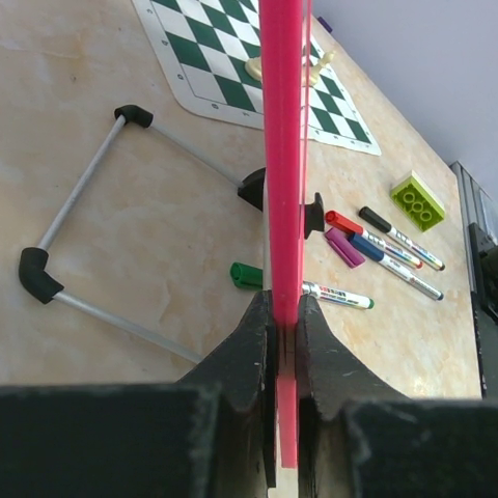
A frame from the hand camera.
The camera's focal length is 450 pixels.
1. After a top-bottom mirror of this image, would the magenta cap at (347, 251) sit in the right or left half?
Right
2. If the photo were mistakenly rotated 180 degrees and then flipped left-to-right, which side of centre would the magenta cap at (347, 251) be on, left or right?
Right
